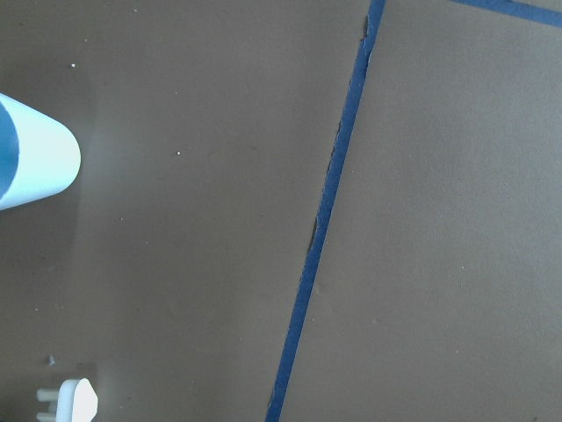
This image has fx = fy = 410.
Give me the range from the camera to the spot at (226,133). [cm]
29.9

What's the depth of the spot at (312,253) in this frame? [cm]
30.4

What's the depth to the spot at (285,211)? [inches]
11.9

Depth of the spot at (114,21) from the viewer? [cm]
29.6

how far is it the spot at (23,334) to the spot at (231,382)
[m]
0.166

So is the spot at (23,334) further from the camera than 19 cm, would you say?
Yes.

